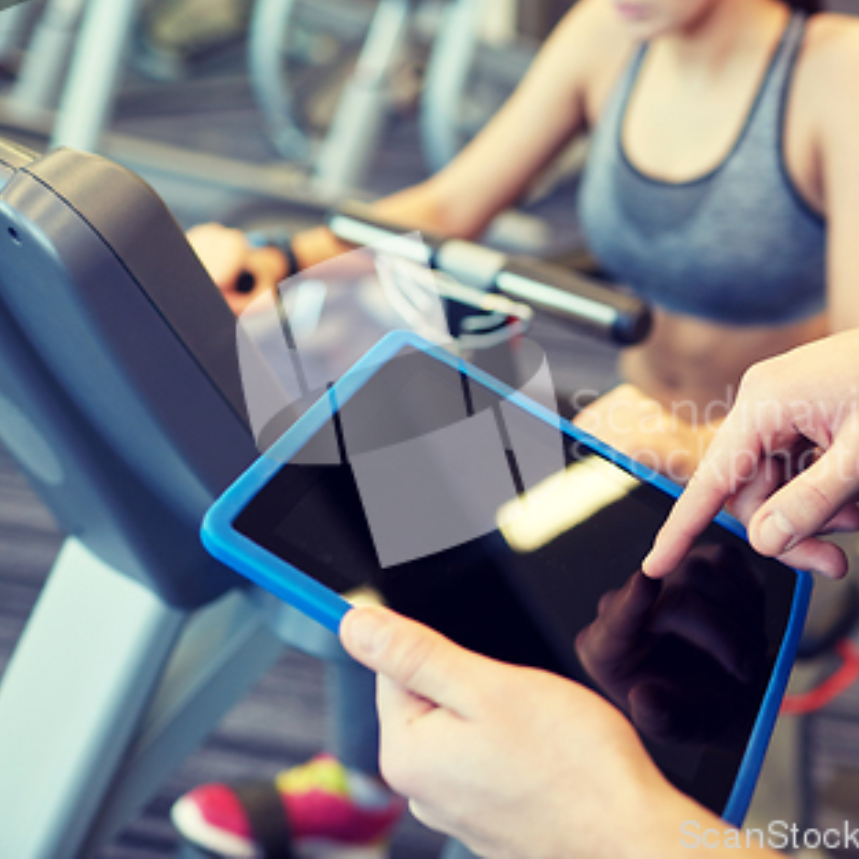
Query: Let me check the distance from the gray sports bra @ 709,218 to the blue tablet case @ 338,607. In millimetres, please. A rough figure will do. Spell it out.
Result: six hundred three millimetres
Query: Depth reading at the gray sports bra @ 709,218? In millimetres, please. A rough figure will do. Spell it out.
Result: one thousand one hundred thirty-six millimetres
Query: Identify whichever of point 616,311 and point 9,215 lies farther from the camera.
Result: point 616,311
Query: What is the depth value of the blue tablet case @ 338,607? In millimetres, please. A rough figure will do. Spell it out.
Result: six hundred forty millimetres
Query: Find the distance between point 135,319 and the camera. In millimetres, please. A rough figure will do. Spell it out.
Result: six hundred sixty-one millimetres
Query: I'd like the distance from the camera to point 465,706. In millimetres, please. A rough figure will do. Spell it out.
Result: six hundred five millimetres
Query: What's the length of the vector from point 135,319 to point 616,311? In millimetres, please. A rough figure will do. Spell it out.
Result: three hundred fifty-nine millimetres
